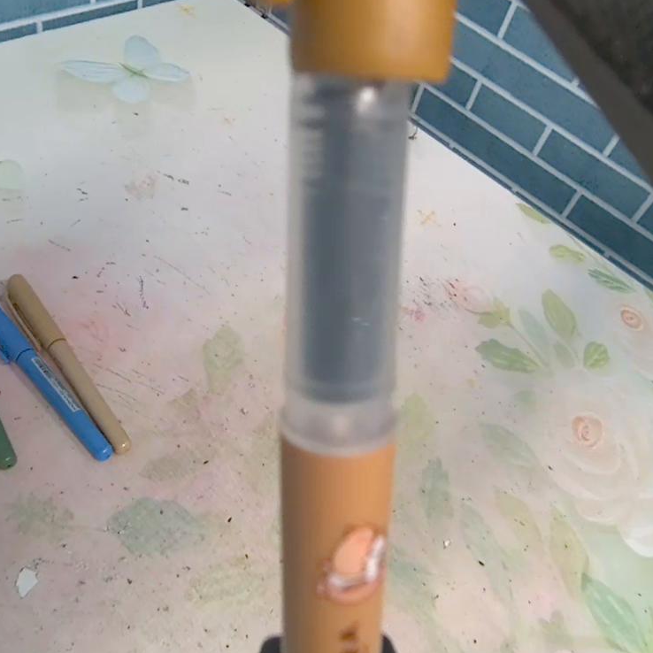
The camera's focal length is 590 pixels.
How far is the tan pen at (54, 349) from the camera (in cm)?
38.1
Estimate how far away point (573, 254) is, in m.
0.586
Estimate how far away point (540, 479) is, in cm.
41.3
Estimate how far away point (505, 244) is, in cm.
56.7
